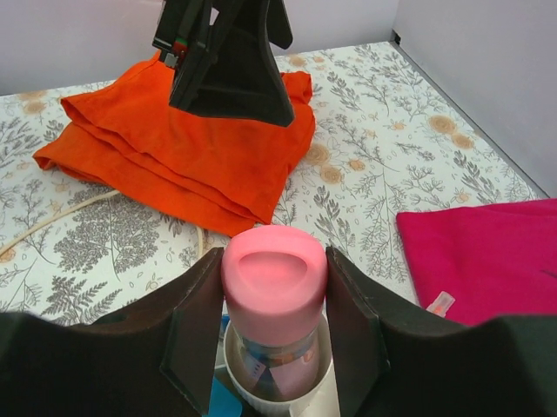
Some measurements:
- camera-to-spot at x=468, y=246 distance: 34.3 cm.
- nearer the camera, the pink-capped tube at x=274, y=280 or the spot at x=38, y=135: The pink-capped tube at x=274, y=280.
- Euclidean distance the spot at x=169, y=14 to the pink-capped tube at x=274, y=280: 15.6 cm.
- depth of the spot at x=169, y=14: 18.2 cm.
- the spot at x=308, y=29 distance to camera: 61.5 cm.
